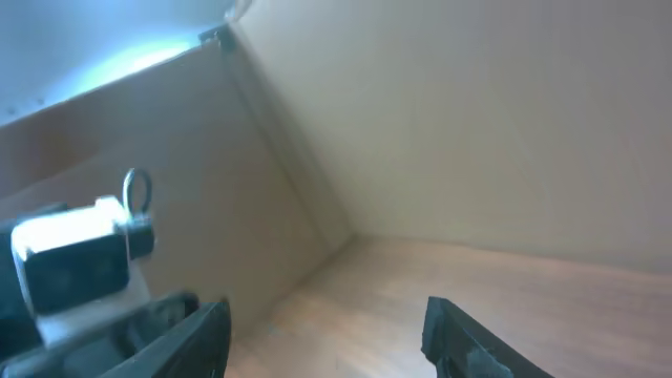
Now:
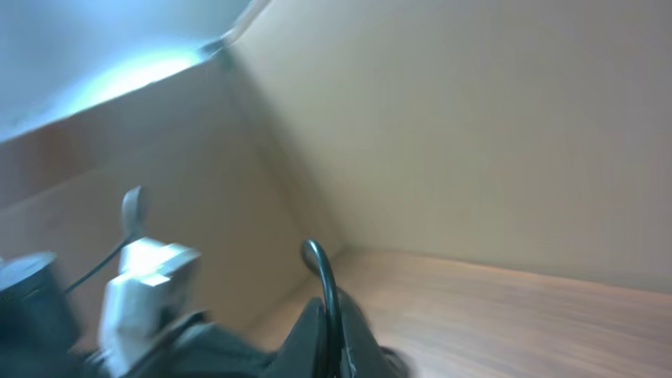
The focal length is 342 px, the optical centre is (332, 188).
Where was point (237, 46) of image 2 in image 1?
[238, 28]
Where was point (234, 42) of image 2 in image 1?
[235, 23]
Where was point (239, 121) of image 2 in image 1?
[242, 107]
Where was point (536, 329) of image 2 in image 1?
[560, 318]
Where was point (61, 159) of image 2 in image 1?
[57, 147]
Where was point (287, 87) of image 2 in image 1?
[291, 71]
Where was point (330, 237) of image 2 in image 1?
[337, 227]
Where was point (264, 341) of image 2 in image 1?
[274, 333]
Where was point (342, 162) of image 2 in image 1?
[350, 148]
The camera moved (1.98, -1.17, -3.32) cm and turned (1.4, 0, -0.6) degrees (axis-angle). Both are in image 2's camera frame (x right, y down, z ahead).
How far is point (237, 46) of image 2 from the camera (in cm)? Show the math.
In image 1: (238, 28)
Lens distortion: small
Corrected for the turn = (238, 28) rotated by (-1.4, 0, 0.6) degrees = (241, 37)
Parallax in y = 37 - 46 = -9 px, too small to triangulate
Depth ≈ 107.6 cm
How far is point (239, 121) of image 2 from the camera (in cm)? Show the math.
In image 1: (242, 107)
Lens distortion: small
Corrected for the turn = (242, 107) rotated by (-1.4, 0, 0.6) degrees = (243, 115)
Parallax in y = 115 - 121 = -6 px, too small to triangulate
Depth ≈ 106.6 cm
